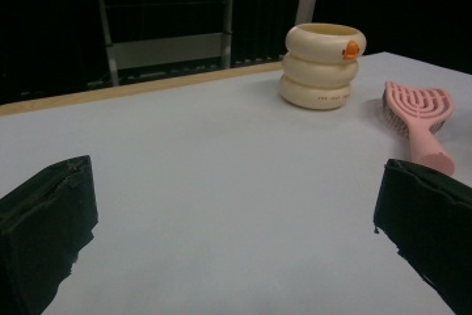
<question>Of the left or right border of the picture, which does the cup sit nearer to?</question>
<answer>Right.</answer>
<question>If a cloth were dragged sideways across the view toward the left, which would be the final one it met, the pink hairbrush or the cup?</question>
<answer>The cup.</answer>
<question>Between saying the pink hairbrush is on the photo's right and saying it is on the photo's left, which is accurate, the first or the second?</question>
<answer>The first.</answer>
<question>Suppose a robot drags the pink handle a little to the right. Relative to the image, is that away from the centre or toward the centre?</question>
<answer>Away from the centre.</answer>
